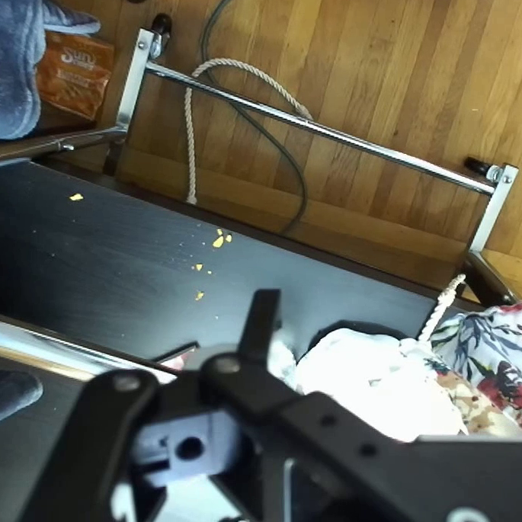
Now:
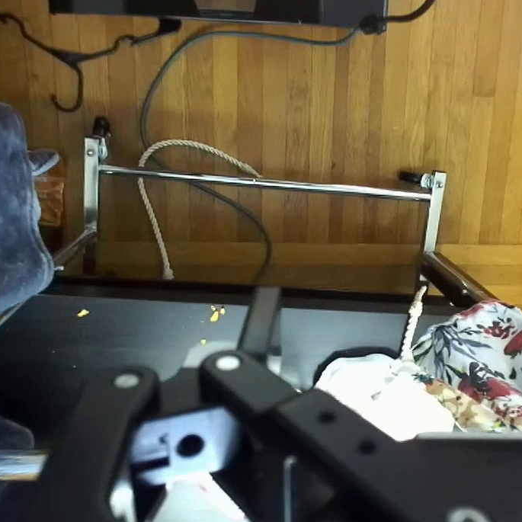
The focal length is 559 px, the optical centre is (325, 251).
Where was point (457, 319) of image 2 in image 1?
[495, 312]
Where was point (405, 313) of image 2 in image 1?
[433, 299]
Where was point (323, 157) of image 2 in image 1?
[387, 121]
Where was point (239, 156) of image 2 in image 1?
[298, 96]
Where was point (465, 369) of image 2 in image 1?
[492, 367]
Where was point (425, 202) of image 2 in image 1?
[486, 196]
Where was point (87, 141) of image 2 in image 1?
[141, 32]
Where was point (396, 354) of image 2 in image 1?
[411, 338]
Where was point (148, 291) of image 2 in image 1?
[157, 198]
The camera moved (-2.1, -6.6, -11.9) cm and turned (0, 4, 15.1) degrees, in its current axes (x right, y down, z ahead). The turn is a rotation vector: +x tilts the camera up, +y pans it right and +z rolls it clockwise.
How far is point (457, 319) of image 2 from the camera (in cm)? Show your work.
In image 1: (495, 312)
Lens distortion: small
Without the rotation = (495, 312) rotated by (0, -4, -15.1) degrees = (463, 270)
Disparity in y = 270 - 319 = -49 px
Pixels from centre = 270 - 251 = 19 px
Depth = (focal length · move down - pixels from centre · move ahead) / disparity = (559 · (-6.6) - 19 · (-11.9)) / (-49) = (-3689.4 - (-226.1)) / (-49) = -3463.3 / (-49) = 70.7 cm
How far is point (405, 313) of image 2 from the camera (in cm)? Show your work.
In image 1: (433, 299)
Lens distortion: small
Without the rotation = (433, 299) rotated by (0, -4, -15.1) degrees = (402, 274)
Disparity in y = 274 - 313 = -39 px
Pixels from centre = 274 - 251 = 23 px
Depth = (focal length · move down - pixels from centre · move ahead) / disparity = (559 · (-6.6) - 23 · (-11.9)) / (-39) = (-3689.4 - (-273.7)) / (-39) = -3415.7 / (-39) = 87.6 cm
